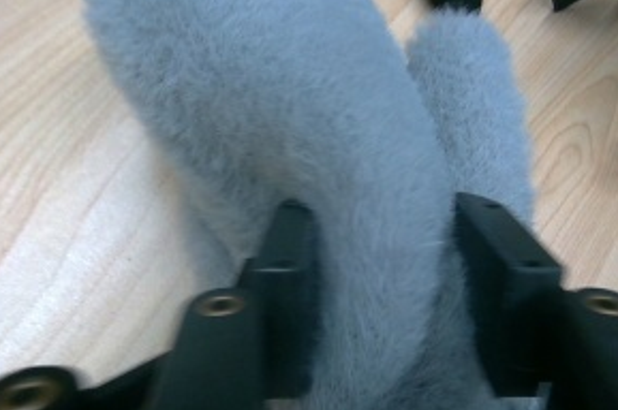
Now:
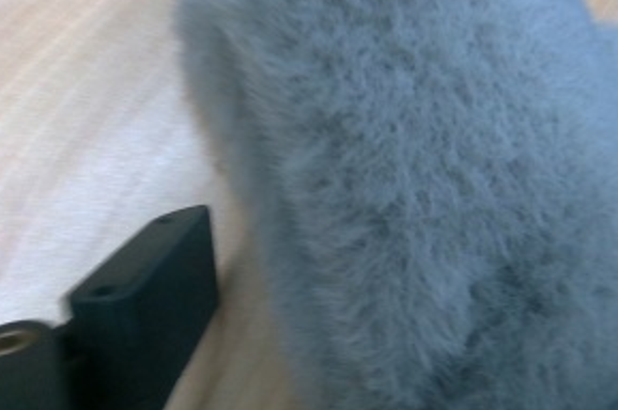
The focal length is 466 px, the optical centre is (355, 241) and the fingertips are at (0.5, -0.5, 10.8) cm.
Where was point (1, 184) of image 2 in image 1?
[30, 163]
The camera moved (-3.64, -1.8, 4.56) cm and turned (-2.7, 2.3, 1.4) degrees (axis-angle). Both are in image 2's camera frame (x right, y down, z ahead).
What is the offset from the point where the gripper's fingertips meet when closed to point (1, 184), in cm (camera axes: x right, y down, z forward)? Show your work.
Same point in image 1: (30, 163)
Lens distortion: small
With the camera's turn undone = (30, 163) rotated by (2.7, -2.3, -1.4) degrees = (-4, 146)
Shift in y = 146 - 184 = -38 px
Pixels from centre = 146 - 241 = -95 px
Depth = (focal length × move down - pixels from centre × move ahead) / shift = (466 × (-1.8) - (-95) × 4.56) / (-38) = (-838.8 - (-433.2)) / (-38) = -405.6 / (-38) = 10.7 cm
Right of the camera = (x - centre x) × depth / focal length = (1 - 355) × 10.7 / 466 = -8.1 cm
Down from the camera = (y - centre y) × depth / focal length = (184 - 241) × 10.7 / 466 = -1.3 cm
Offset = (right, down, depth) - fingertips = (-8.1, -1.3, 10.7) - (0.5, -0.5, 10.8) = (-8.6, -0.8, -0.1) cm
Between the fingers? no
